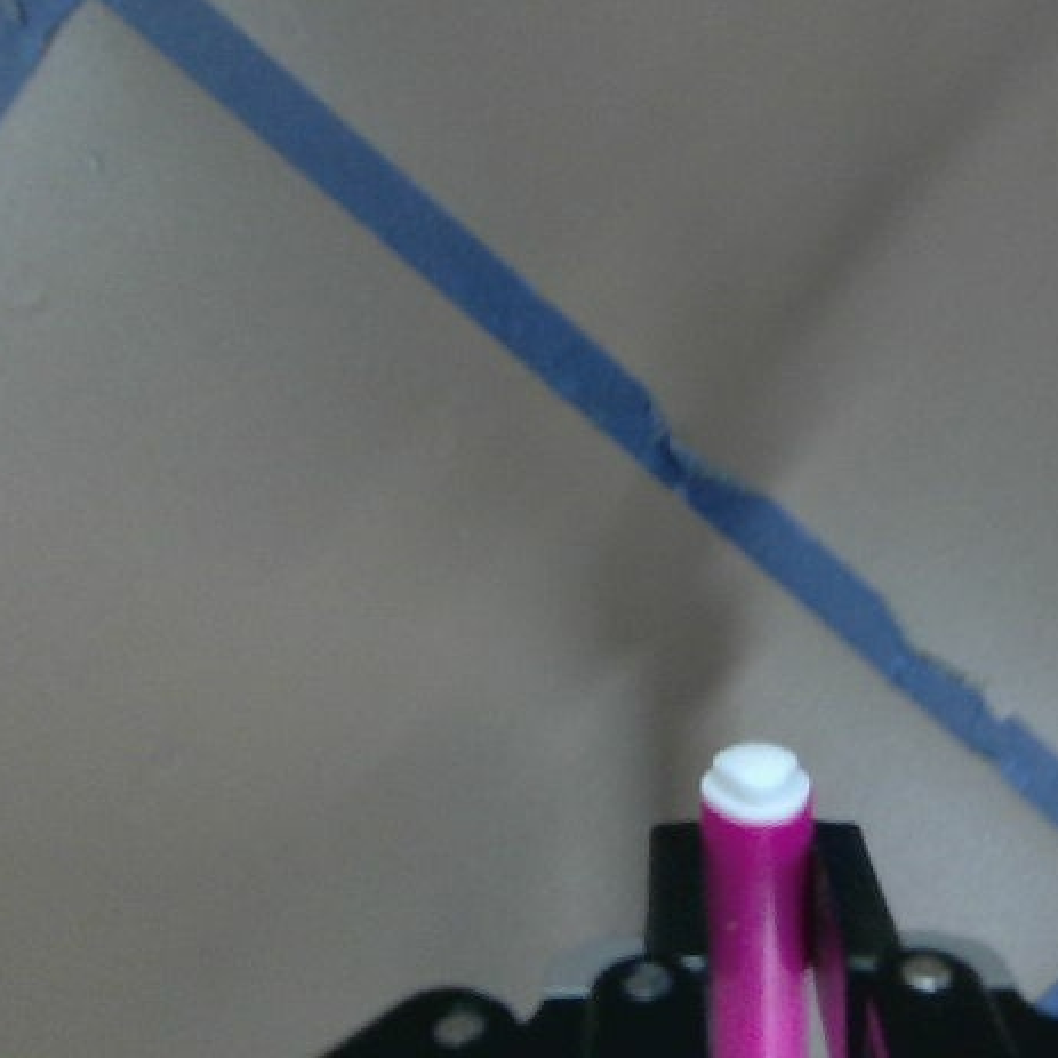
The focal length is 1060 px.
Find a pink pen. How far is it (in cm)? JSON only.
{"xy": [757, 922], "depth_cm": 12.8}
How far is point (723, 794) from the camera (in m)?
0.146
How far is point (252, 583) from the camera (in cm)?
17.6
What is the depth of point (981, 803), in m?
0.192
